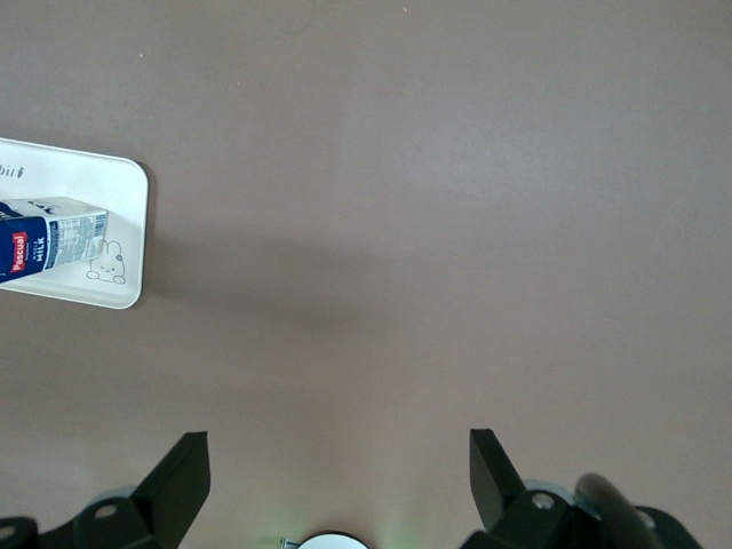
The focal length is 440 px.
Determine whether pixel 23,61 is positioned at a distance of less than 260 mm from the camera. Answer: no
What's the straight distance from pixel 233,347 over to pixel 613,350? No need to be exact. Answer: In the real scene, pixel 233,347 and pixel 613,350 are separated by 552 mm, point to point.
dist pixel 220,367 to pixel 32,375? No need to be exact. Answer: Pixel 220,367 and pixel 32,375 sit about 311 mm from each other.
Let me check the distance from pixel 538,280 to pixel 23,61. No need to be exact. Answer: Between pixel 538,280 and pixel 23,61, the distance is 774 mm.
